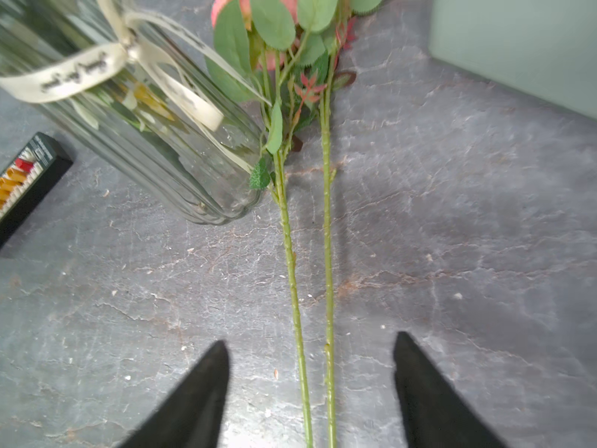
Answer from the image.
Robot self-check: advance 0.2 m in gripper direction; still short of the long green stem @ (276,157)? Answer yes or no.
No
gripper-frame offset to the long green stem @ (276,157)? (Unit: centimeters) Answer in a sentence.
In the gripper's frame, the offset from the fingertips to the long green stem @ (276,157) is 2.6 cm left, 3.7 cm up and 13.8 cm forward.
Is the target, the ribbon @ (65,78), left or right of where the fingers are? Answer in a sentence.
Measured against the claw, the ribbon @ (65,78) lies left.
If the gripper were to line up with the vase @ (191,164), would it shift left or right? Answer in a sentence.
The vase @ (191,164) is positioned to the gripper's left.
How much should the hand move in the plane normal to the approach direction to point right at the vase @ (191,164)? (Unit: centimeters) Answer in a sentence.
The sideways and vertical offset from the gripper's axis to the vase @ (191,164) is 8.1 cm left and 4.1 cm up.
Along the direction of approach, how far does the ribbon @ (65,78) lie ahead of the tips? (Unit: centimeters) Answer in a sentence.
Moving straight along its axis, the tool tip reaches the level of the ribbon @ (65,78) after 5.6 cm.
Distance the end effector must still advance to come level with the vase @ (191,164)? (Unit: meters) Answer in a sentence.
Ignoring sideways offset, the vase @ (191,164) is ahead of the fingertips along the tool axis by 0.106 m.
